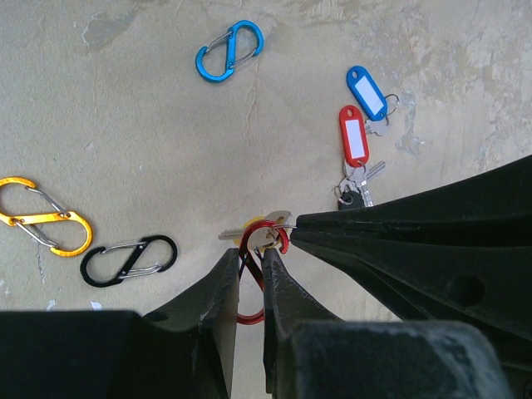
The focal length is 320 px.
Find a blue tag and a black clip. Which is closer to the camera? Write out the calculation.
Blue tag: at (362, 86), depth ≈ 25.5 cm
Black clip: at (141, 245), depth ≈ 18.4 cm
Compare the depths: 18.4 < 25.5
Closer: black clip
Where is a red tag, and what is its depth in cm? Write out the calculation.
Position in the image: (352, 120)
Opposite edges: (348, 106), (359, 166)
Apparent size = √((359 − 348)² + (166 − 106)²) = 61 px
Physical size ≈ 4.8 cm
Depth = focal length × physical size / apparent size = 320 × 4.8 / 61 = 25.2 cm
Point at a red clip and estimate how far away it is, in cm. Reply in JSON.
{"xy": [248, 261], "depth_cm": 14.7}
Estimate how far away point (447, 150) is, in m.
0.31
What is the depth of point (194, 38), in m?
0.20
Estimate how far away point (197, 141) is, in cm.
20.0
